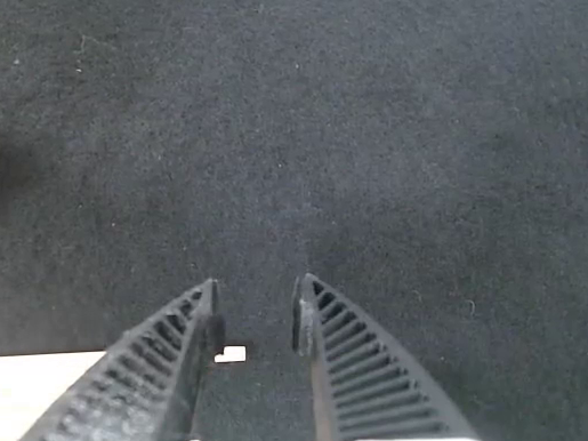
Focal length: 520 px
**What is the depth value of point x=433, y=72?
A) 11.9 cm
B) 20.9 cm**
B

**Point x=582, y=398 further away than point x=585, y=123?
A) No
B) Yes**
A

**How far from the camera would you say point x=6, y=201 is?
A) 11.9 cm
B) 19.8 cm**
B

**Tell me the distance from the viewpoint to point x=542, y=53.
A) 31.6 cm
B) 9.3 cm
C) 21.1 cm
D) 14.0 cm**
C

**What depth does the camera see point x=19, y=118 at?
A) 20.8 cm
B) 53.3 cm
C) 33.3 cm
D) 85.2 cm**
A

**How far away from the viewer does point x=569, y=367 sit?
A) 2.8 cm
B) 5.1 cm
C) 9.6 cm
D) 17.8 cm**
D

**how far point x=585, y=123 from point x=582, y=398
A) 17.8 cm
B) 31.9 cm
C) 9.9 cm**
C

